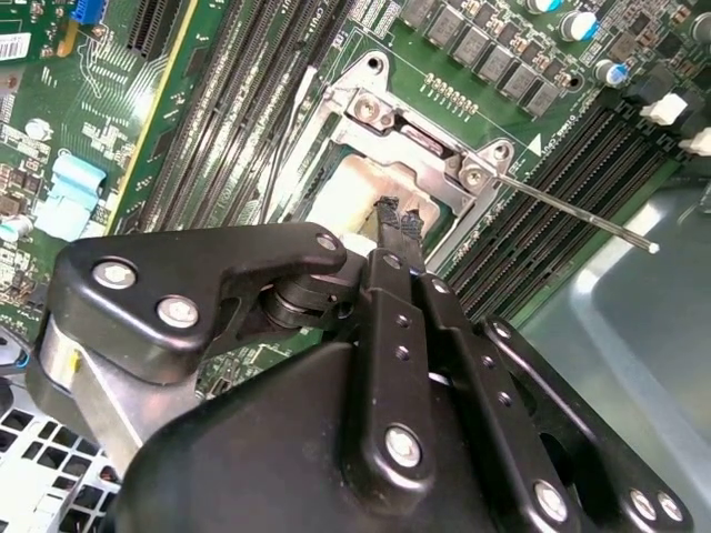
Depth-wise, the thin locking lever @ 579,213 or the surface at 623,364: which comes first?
the thin locking lever @ 579,213
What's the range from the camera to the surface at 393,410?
6.7 centimeters
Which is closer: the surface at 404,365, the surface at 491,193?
the surface at 404,365
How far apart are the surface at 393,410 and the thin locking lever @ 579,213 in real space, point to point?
8.5 centimeters
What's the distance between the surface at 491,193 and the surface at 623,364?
7.7 centimeters
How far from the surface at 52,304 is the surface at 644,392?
16.4 centimeters
